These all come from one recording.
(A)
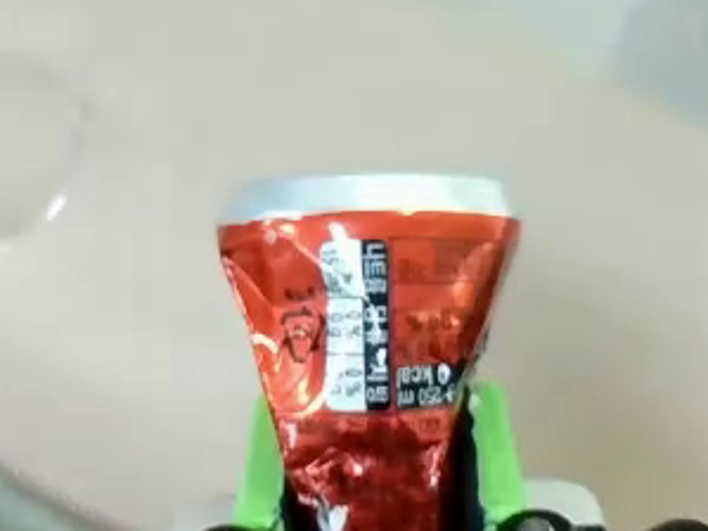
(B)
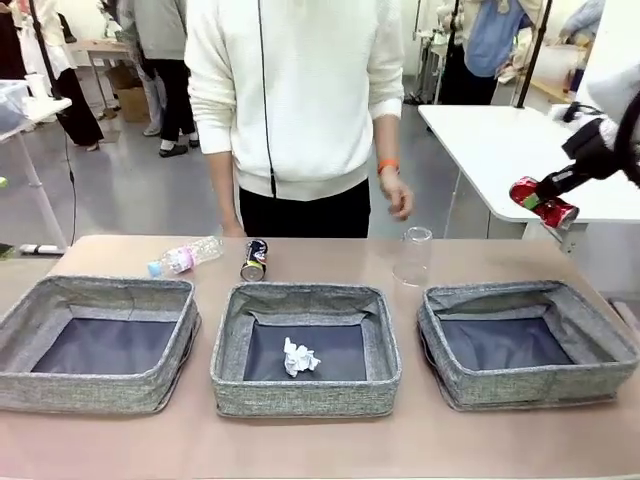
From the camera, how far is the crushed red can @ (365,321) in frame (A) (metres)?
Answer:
~0.128 m
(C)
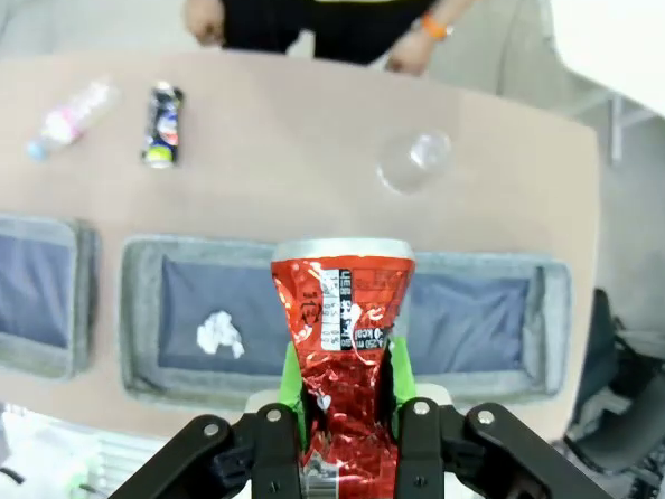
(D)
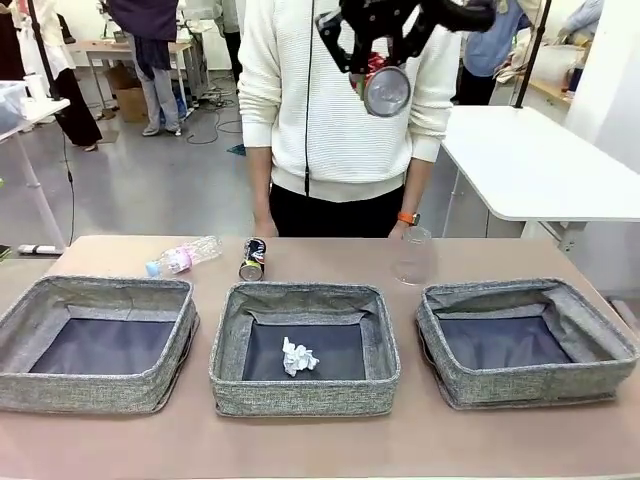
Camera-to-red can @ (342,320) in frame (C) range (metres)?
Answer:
~0.128 m
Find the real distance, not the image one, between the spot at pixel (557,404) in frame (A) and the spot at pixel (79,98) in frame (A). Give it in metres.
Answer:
~0.242 m
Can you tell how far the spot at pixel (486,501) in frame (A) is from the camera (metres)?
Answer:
~0.119 m
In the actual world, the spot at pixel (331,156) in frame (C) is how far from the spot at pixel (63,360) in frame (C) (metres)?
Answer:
~0.518 m
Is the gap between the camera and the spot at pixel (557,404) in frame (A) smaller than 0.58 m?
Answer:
Yes
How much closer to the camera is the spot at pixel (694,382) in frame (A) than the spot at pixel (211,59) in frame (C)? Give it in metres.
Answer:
0.235 m
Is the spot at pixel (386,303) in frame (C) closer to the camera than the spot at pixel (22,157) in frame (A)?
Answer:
Yes
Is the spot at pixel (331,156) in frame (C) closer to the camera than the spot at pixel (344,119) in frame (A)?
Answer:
No
